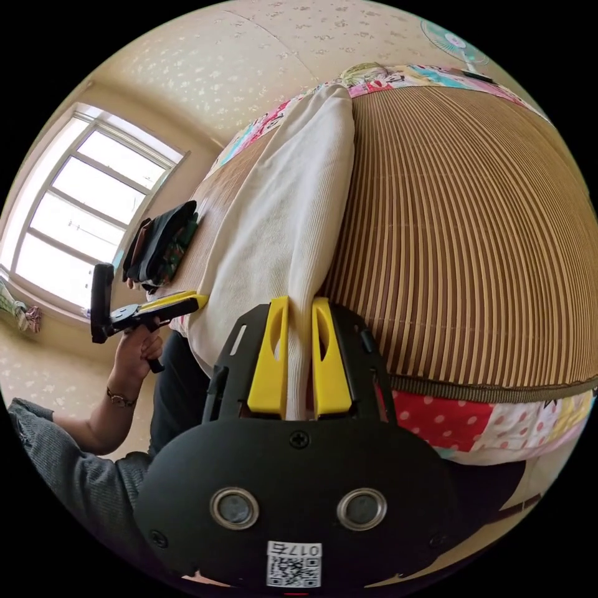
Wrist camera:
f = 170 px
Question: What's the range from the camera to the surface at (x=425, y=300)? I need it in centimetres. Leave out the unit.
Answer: 11.7

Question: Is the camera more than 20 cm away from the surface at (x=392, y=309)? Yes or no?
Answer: no

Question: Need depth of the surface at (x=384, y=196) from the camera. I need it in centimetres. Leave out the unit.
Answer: 16.1

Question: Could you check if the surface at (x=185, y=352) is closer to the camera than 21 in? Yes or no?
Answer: yes

